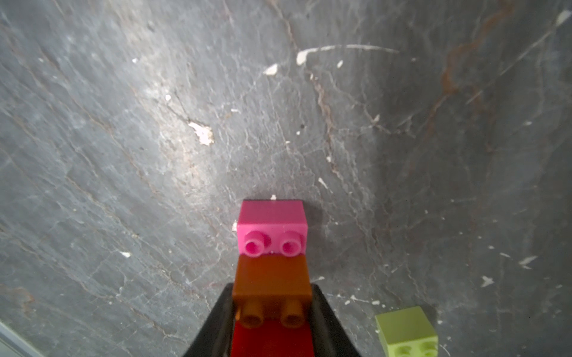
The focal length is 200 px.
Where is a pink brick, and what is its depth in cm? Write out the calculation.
Position in the image: (273, 225)
Edges: (236, 228), (307, 228)
Span in pixels = 307 - 236 = 71 px
Actual span ≈ 3.1 cm
Depth = focal length × actual span / span in pixels = 200 × 3.1 / 71 = 8.7 cm
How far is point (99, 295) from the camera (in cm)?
13.9
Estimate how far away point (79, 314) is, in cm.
14.8
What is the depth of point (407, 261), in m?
0.12
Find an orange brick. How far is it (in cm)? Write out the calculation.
Position in the image: (271, 290)
Edges: (233, 291), (311, 291)
Span in pixels = 311 - 233 = 78 px
Actual span ≈ 3.1 cm
Depth = focal length × actual span / span in pixels = 200 × 3.1 / 78 = 7.9 cm
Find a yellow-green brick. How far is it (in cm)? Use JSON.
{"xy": [408, 336], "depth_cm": 13.3}
